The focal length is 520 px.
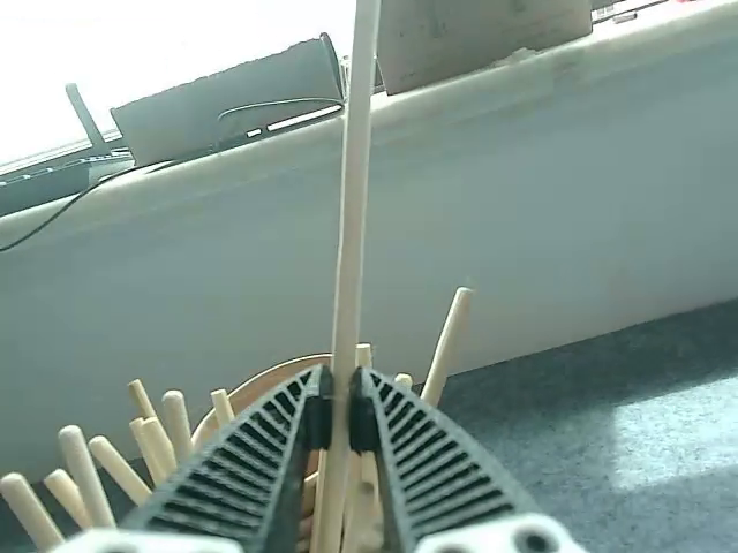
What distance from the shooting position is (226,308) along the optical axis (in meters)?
0.476

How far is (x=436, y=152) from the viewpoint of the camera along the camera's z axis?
0.427m

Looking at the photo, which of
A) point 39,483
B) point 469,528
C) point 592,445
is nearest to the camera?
point 469,528

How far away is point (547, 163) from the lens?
1.426 ft

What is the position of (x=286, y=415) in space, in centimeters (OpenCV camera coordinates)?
(-2.1, 2.9, 11.0)

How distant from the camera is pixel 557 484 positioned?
36.3cm

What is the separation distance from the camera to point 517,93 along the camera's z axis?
40.2cm

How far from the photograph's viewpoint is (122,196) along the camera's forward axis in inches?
16.45

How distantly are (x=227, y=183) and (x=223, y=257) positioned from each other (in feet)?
0.229

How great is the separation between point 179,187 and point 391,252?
183 mm

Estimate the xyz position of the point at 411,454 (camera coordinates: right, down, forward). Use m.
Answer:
(0.005, 0.033, 0.096)

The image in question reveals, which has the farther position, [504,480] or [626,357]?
[626,357]

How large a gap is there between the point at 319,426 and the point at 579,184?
15.24 inches

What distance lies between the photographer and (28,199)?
0.443 m

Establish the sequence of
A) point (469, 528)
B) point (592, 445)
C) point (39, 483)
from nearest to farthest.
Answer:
point (469, 528), point (592, 445), point (39, 483)

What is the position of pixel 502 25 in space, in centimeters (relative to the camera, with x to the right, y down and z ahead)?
(9.6, -20.8, 43.3)

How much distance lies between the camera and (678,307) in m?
0.489

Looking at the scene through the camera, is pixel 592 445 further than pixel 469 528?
Yes

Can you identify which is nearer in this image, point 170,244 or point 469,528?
point 469,528

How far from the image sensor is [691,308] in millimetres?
490

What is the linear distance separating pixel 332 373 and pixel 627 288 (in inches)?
16.72

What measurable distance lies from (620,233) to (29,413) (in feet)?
1.922

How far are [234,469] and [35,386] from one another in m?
0.519
